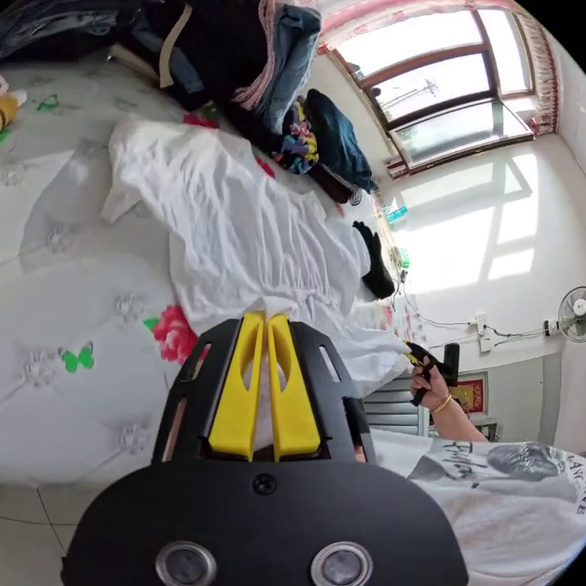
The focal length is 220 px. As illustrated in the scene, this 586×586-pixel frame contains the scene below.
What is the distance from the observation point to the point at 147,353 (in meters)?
0.188

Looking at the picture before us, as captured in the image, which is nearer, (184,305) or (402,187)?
(184,305)

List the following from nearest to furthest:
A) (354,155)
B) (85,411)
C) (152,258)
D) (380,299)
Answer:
(85,411) < (152,258) < (354,155) < (380,299)

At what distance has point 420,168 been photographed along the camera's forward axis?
1.602 m

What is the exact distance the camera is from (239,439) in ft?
0.185

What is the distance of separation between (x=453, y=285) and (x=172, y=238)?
2.120m

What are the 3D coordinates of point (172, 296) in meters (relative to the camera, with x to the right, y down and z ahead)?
(-0.139, 0.001, 0.232)

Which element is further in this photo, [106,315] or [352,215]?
[352,215]

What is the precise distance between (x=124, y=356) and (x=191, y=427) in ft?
0.566

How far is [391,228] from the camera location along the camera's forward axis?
2025 millimetres

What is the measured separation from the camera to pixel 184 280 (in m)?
0.245

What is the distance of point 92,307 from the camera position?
155mm

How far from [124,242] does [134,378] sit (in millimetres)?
148

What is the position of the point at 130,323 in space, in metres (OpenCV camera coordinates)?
(-0.164, 0.028, 0.183)

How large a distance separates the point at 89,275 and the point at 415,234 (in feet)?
7.622

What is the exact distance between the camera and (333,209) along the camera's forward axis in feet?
2.564

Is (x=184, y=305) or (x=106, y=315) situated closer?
(x=106, y=315)

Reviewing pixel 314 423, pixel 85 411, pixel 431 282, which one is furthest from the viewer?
pixel 431 282

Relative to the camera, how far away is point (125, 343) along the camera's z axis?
0.172 meters

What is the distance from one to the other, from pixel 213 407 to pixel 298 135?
630 mm

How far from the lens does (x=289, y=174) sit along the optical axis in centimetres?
57.5

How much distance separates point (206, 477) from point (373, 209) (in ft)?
5.901

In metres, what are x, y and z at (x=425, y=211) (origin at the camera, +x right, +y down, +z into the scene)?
(1.293, -0.804, 1.877)
